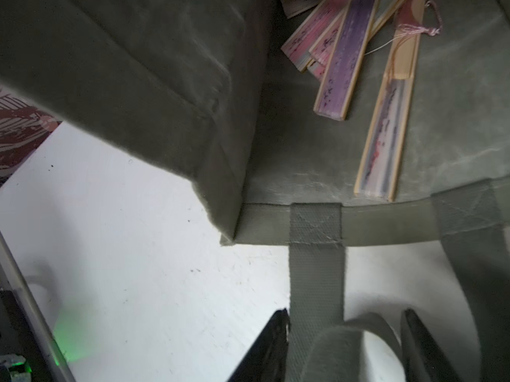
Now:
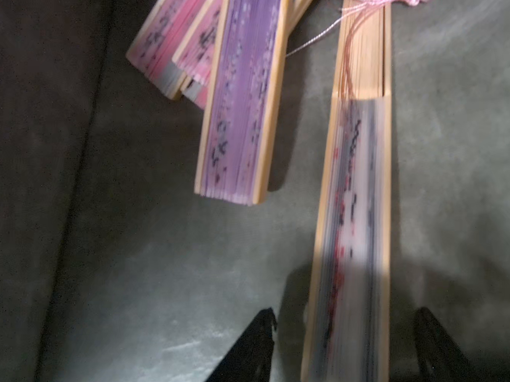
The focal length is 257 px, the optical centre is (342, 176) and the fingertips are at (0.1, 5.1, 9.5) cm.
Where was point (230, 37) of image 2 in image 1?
[340, 43]
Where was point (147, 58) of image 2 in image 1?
[292, 50]
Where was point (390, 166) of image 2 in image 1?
[407, 109]
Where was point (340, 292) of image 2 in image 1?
[376, 158]
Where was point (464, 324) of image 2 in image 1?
[433, 175]
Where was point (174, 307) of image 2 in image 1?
[298, 160]
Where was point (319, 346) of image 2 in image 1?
[364, 178]
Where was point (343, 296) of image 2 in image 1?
[377, 160]
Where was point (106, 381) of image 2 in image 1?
[271, 179]
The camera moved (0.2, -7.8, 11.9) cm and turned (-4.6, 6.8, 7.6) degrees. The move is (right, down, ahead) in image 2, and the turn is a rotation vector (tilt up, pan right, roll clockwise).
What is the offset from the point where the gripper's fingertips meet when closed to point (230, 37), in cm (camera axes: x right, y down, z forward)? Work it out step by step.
In image 1: (340, 43)
Lens distortion: small, but non-square pixels can throw off triangulation
Estimated depth ≈ 10.3 cm
Right of the camera ≈ -4.5 cm
Down from the camera ≈ -5.2 cm
From the fingertips = (right, down, depth) - fingertips = (-4.5, -5.2, 10.3) - (0.1, 5.1, 9.5) = (-4.6, -10.3, 0.8) cm
Would closing now pinch that exact spot? no
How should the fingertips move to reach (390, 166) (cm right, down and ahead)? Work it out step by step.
In image 1: (407, 109)
Lens distortion: small, but non-square pixels can throw off triangulation
Estimated depth ≈ 10.3 cm
Right of the camera = (x - centre x) × depth / focal length = (390 - 342) × 10.3 / 257 = 1.9 cm
Down from the camera = (y - centre y) × depth / focal length = (166 - 176) × 10.3 / 257 = -0.4 cm
From the fingertips = (right, down, depth) - fingertips = (1.9, -0.4, 10.3) - (0.1, 5.1, 9.5) = (1.8, -5.5, 0.8) cm
Would closing now pinch that exact spot? no
